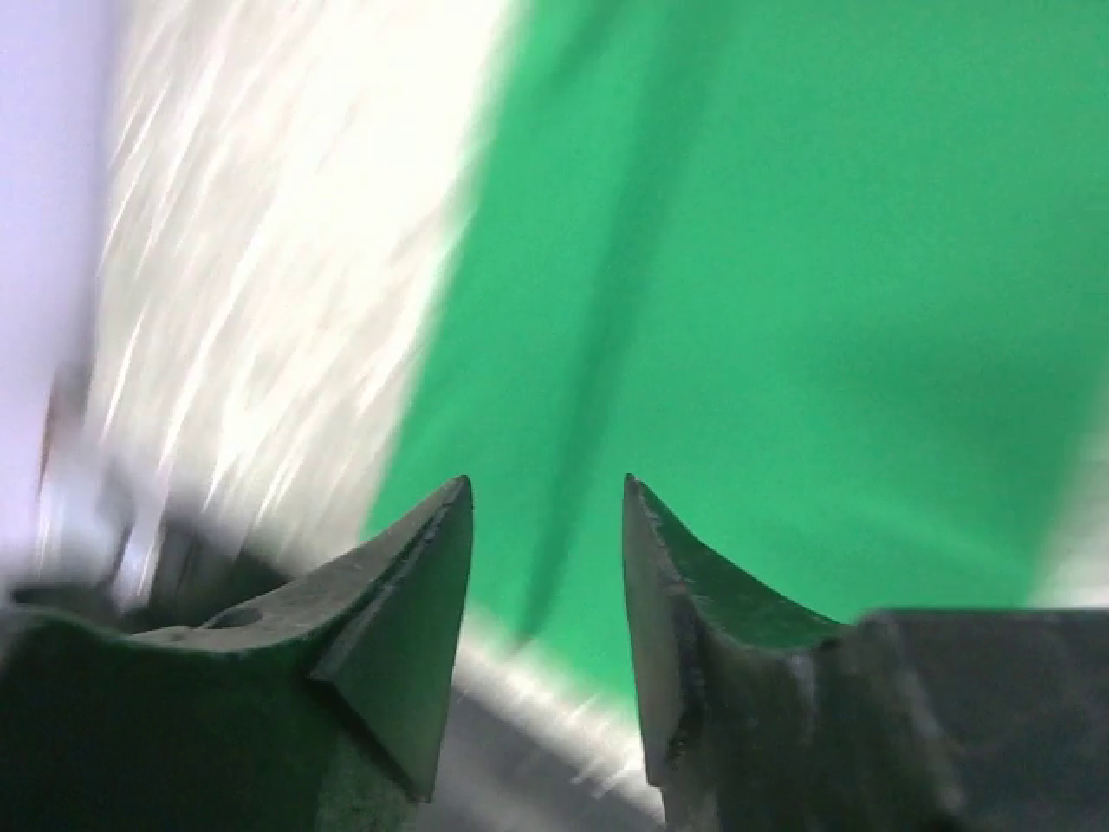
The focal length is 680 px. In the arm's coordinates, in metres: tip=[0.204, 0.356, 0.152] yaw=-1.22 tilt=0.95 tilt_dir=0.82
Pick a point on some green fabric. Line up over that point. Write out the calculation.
Green fabric: pixel (784, 264)
Spot straight below the gripper: (748, 442)
Offset right in the picture: about 0.013 m
Offset up in the picture: about 0.067 m
Picture right, in the arm's axes = (cos(yaw), sin(yaw)) = (cos(-1.22), sin(-1.22)) = (0.344, -0.939)
Picture up, in the arm's axes = (-sin(yaw), cos(yaw)) = (0.939, 0.344)
Move = offset right * picture right + offset up * picture up = 0.013 * (0.344, -0.939) + 0.067 * (0.939, 0.344) = (0.067, 0.011) m
Goal = tip + move = (0.204, 0.356) + (0.067, 0.011) = (0.271, 0.367) m
Length of the move = sqrt(0.067^2 + 0.011^2) = 0.068 m
Lined up before the move (within 0.02 m)? 0.068 >= 0.02, so no
